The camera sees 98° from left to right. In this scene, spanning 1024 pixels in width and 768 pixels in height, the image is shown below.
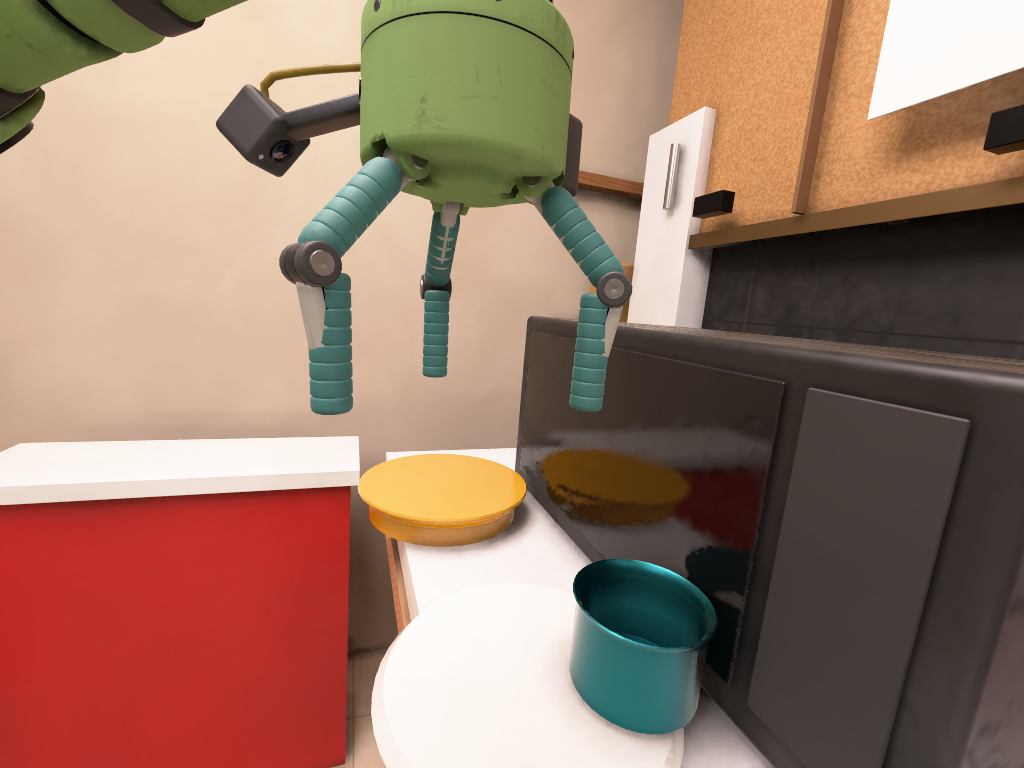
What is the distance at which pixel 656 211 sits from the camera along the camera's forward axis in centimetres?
142.3

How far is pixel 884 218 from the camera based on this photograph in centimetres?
81.9

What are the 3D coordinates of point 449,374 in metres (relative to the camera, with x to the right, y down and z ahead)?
(-0.214, -0.033, 1.536)

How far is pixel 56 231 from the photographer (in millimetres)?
1133

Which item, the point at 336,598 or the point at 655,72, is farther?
the point at 655,72

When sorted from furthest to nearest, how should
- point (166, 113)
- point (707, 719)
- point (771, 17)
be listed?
1. point (166, 113)
2. point (771, 17)
3. point (707, 719)

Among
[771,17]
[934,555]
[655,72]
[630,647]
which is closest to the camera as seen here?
[934,555]

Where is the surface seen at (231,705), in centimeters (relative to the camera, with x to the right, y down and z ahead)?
(-68.9, 79.0, 110.0)

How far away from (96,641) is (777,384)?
1.399 metres

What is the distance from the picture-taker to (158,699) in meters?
1.042

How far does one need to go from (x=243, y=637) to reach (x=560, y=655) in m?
0.983

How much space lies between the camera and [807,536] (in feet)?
1.145

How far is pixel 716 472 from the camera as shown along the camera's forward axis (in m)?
0.437

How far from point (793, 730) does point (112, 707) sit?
1382 millimetres

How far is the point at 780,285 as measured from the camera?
1116mm

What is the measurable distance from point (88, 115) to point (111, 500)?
37.50 inches

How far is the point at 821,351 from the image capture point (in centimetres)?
35.2

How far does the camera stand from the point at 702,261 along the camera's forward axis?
1.324m

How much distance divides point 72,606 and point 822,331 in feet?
5.715

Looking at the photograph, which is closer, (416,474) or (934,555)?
(934,555)

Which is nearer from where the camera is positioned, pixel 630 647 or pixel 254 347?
pixel 630 647

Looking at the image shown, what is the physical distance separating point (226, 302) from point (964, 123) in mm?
1667

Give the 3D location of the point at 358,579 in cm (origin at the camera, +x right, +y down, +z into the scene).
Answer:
(-53.7, 68.3, 156.5)
